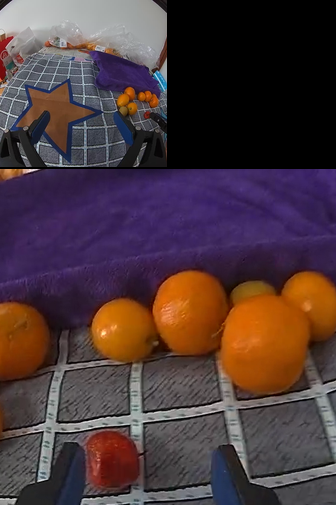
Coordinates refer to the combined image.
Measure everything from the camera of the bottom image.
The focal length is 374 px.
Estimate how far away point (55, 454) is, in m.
0.17
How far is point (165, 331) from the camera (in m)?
0.18
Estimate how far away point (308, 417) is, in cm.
15.8
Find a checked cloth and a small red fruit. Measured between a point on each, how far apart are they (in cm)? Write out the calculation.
Checked cloth: at (183, 395), depth: about 18.0 cm
Small red fruit: at (113, 459), depth: about 14.4 cm
Offset across the image: about 3.8 cm
Depth offset = 18.0 - 14.4 = 3.6 cm
Total distance = sqrt(offset across the image^2 + depth offset^2) = sqrt(3.8^2 + 3.6^2) = 5.2 cm
